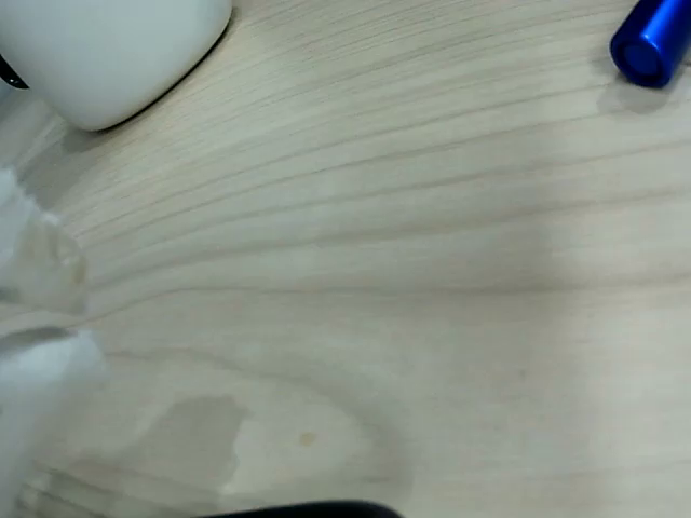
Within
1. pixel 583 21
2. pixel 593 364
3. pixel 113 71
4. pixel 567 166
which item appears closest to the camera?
pixel 593 364

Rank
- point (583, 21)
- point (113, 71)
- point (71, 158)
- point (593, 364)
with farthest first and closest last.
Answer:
point (71, 158) → point (113, 71) → point (583, 21) → point (593, 364)

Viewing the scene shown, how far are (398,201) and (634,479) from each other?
2.34 inches

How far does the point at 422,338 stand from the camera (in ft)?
0.270

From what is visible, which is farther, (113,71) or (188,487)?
(113,71)

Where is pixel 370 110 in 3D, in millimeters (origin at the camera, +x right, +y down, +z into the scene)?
(-1, -32, 123)

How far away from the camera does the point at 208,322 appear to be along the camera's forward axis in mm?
106

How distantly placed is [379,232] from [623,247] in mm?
39

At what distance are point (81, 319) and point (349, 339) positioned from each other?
0.075 metres

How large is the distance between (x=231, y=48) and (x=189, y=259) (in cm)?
9.9

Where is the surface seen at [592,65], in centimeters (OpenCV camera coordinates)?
(3.7, -3.6, 10.0)

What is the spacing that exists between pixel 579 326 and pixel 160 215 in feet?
0.333

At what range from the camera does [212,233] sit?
123 mm

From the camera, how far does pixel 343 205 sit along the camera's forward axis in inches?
4.23

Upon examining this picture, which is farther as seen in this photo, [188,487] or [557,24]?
[557,24]

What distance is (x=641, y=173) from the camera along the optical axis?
0.265 ft

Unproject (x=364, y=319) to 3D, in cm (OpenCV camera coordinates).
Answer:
(-0.1, 0.6, 8.9)

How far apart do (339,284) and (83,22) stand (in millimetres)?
129

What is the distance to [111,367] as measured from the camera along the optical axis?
0.369 ft

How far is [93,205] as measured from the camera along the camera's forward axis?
0.167 metres

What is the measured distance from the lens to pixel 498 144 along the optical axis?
9.9 centimetres

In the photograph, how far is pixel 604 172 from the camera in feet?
0.276
